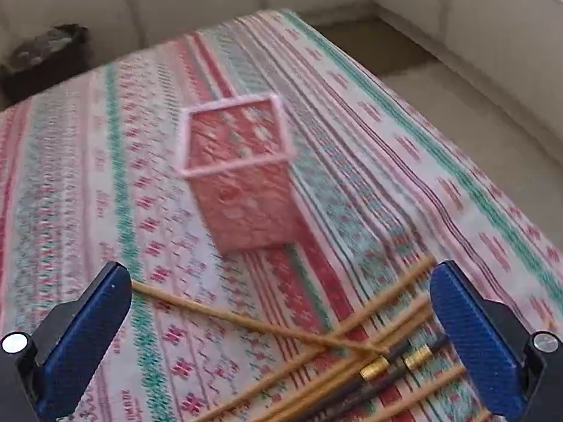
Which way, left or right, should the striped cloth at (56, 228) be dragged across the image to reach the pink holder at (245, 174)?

right

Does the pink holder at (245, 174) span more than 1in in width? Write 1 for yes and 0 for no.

1

